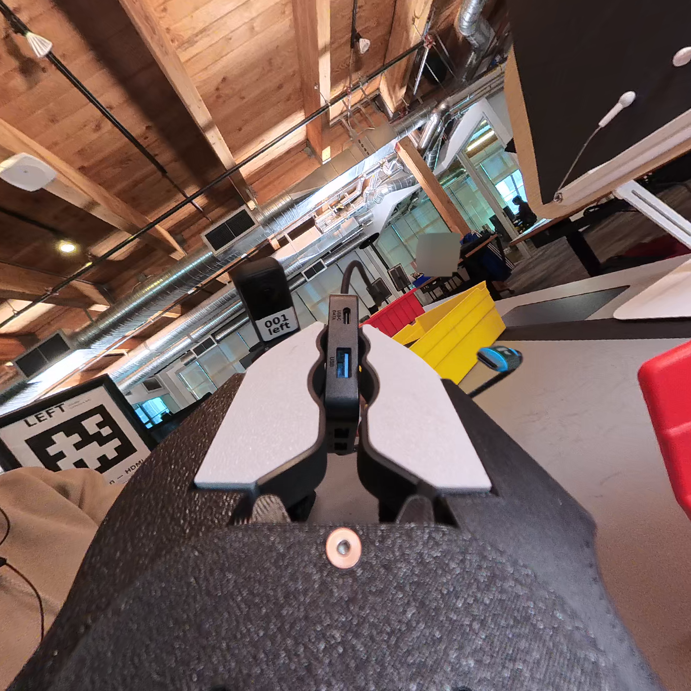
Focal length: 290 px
Along the camera's viewing axis, the blue-ended plug @ <499, 357> is 0.4 m out.
The z-distance from the camera to the switch @ <341, 377> is 0.1 m.
The distance from the point at <610, 243> to the blue-ended plug @ <499, 357> is 4.0 m.
